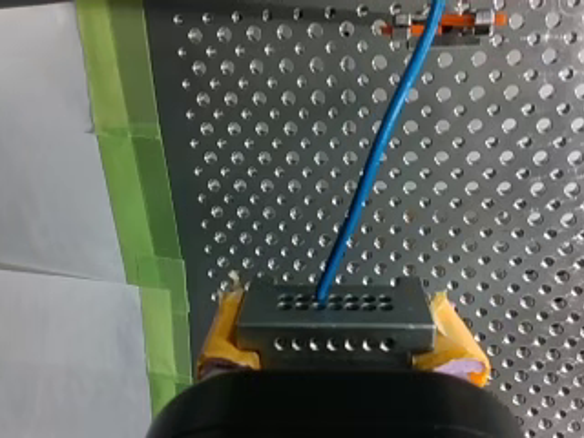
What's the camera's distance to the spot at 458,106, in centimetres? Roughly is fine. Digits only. 34
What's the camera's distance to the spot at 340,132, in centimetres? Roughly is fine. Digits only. 36
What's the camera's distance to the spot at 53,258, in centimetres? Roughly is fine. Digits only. 46
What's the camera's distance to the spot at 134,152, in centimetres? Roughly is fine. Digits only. 41
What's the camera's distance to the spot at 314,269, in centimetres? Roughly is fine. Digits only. 40
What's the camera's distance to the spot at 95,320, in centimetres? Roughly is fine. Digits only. 47
